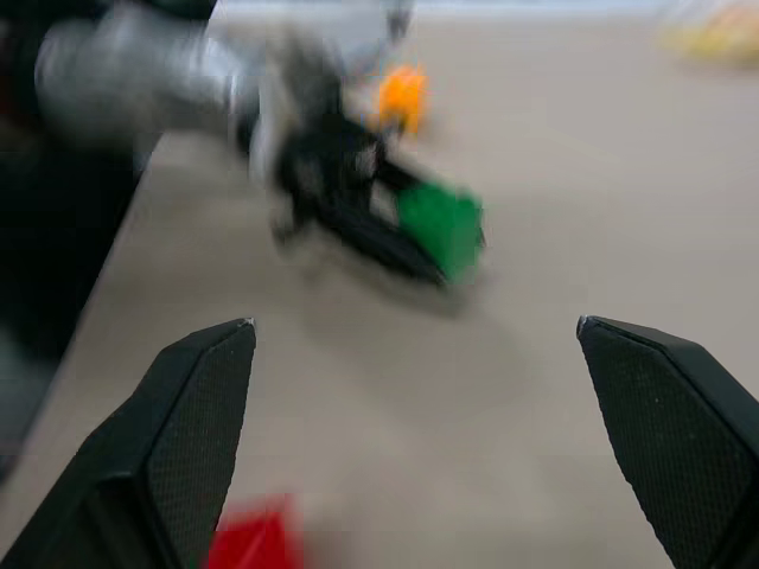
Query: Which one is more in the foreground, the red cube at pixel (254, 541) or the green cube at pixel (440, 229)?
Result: The red cube
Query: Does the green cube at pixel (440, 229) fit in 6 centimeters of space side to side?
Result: Yes
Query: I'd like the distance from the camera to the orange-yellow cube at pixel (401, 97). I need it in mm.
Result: 374 millimeters
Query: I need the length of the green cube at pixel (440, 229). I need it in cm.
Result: 5.0 centimeters
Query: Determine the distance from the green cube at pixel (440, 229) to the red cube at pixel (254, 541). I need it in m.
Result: 0.149 meters
